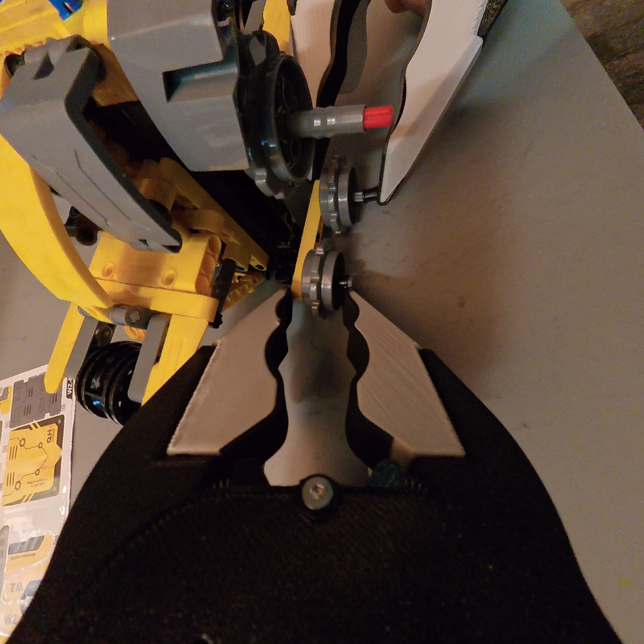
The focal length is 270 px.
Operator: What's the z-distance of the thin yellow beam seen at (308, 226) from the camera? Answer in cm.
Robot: 14.0
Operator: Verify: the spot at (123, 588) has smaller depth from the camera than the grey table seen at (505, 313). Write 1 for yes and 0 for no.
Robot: 1
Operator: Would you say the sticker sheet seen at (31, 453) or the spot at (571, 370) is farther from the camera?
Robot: sticker sheet seen at (31, 453)
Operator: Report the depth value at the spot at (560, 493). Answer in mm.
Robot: 109
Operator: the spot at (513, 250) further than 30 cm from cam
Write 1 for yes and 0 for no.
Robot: 0
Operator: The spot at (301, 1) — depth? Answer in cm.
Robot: 11.4
